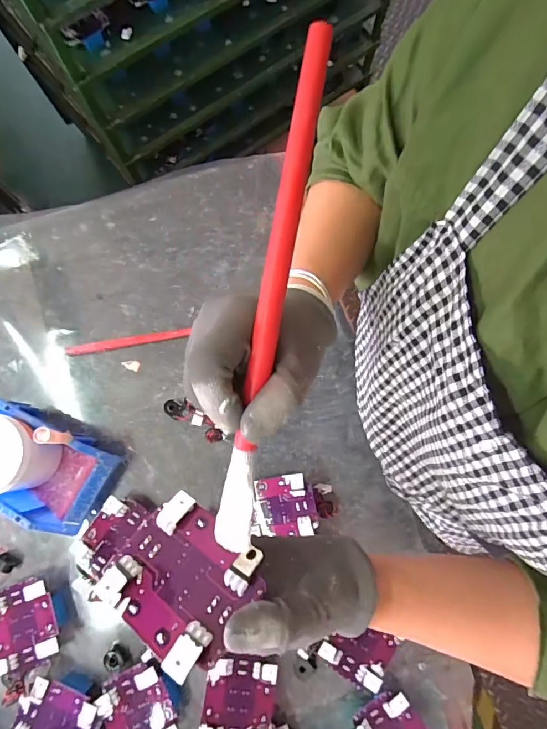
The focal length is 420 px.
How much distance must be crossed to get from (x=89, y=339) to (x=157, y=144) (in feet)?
2.320

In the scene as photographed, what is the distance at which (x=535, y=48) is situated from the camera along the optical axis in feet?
0.598

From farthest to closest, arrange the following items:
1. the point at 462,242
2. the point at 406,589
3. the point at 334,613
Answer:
the point at 406,589, the point at 334,613, the point at 462,242

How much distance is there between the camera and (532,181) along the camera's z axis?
0.648ft

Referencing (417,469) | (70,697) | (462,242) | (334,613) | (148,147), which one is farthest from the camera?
(148,147)

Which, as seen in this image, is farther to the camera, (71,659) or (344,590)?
(71,659)

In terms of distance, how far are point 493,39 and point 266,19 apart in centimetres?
100.8

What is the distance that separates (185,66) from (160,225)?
552 millimetres

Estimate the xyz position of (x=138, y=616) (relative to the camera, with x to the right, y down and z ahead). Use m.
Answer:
(-0.085, 0.159, 0.265)

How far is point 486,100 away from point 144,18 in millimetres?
903

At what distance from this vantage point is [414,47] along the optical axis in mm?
248

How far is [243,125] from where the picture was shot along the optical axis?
1177 millimetres

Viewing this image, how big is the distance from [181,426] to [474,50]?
52.0 cm

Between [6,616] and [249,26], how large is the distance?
1.212 meters

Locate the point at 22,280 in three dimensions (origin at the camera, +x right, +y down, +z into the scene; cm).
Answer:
(-38.3, -12.8, 64.3)

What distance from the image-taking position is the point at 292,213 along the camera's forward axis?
21.7 cm

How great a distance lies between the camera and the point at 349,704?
0.543 metres

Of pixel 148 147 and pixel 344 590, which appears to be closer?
pixel 344 590

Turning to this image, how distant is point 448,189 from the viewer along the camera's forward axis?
0.790ft

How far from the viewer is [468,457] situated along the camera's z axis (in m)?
0.256

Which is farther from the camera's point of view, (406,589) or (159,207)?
(159,207)

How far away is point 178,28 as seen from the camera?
2.733ft

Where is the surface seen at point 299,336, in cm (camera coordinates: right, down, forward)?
(1.6, -1.7, 25.4)
